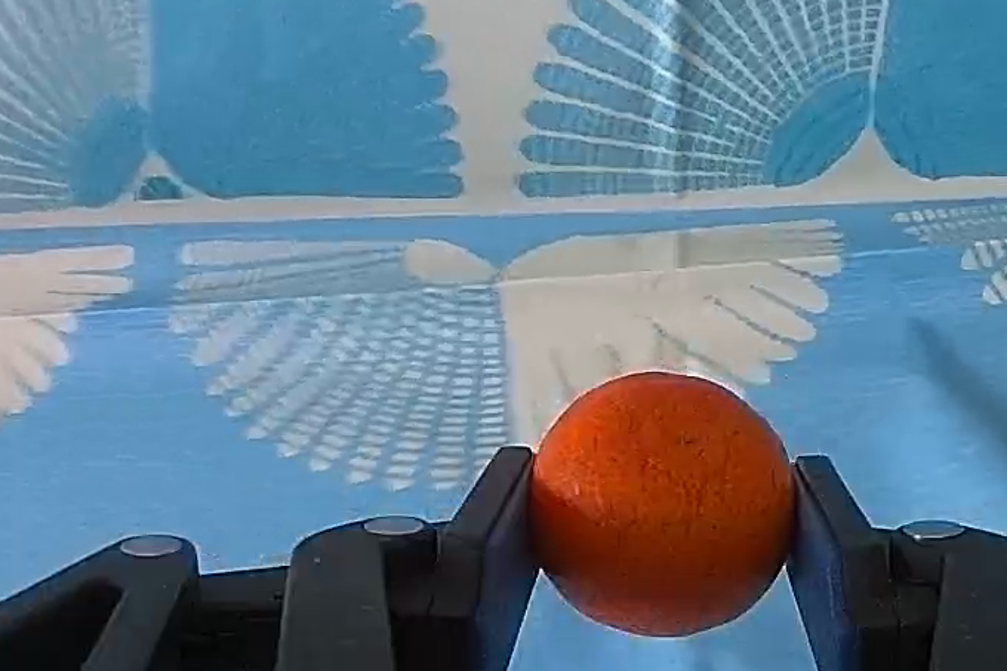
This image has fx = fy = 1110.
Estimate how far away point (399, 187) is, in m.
0.451
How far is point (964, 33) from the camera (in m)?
0.434
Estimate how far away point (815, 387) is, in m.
0.368
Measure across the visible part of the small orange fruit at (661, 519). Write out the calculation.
Physical size ≈ 3.2 cm
Opposite edges: (661, 372), (661, 636)
Size in pixels = 636 - 372 = 264 px
